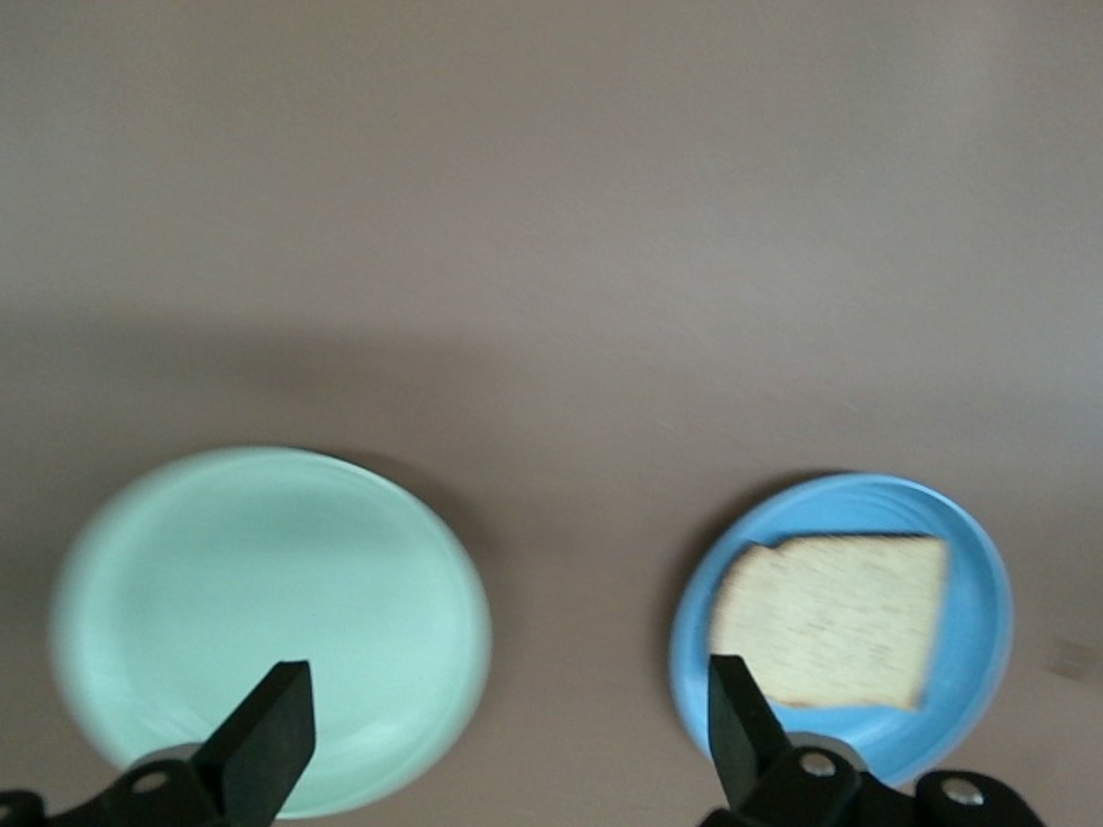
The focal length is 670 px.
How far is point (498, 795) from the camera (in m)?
0.394
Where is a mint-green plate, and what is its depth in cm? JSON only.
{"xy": [238, 560], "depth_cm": 34.2}
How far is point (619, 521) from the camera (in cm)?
37.3
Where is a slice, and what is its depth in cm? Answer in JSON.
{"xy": [829, 619], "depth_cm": 38.0}
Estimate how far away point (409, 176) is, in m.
0.329
